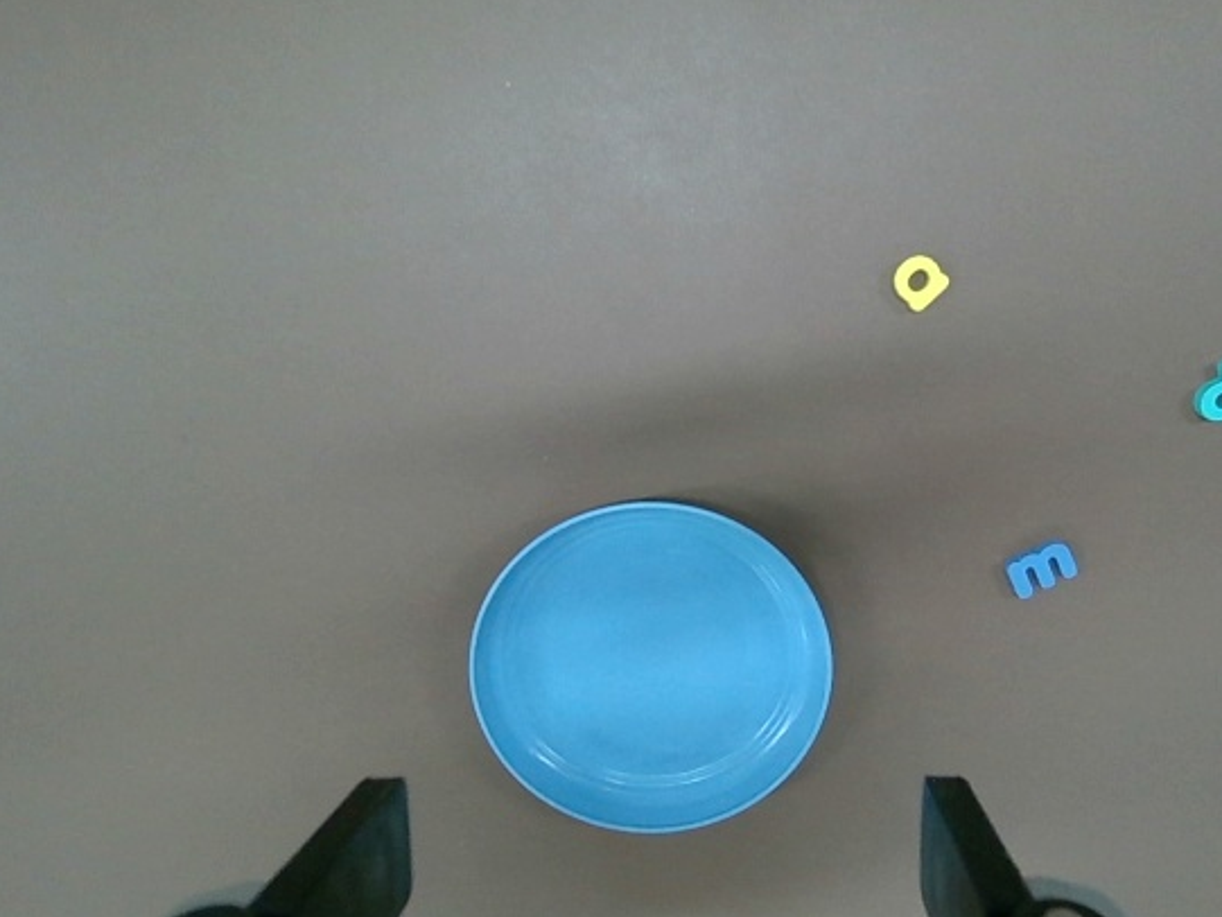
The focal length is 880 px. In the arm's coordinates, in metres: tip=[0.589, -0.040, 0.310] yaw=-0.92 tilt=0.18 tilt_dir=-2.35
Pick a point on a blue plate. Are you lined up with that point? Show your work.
Blue plate: at (647, 667)
Where the gripper would land: (687, 425)
Offset right in the picture ≈ -0.027 m
Offset up in the picture ≈ -0.138 m
Picture right, in the arm's axes = (cos(yaw), sin(yaw)) = (cos(-0.92), sin(-0.92)) = (0.606, -0.796)
Picture up, in the arm's axes = (-sin(yaw), cos(yaw)) = (0.796, 0.606)
Move = offset right × picture right + offset up × picture up = -0.027 × (0.606, -0.796) + (-0.138) × (0.796, 0.606) = (-0.126, -0.062) m
Target = tip + move = (0.589, -0.040) + (-0.126, -0.062) = (0.463, -0.102) m
Distance to move = √((-0.126)² + (-0.062)²) = 0.140 m
Lined up (within 0.02 m)? 0.140 ≥ 0.02, so no
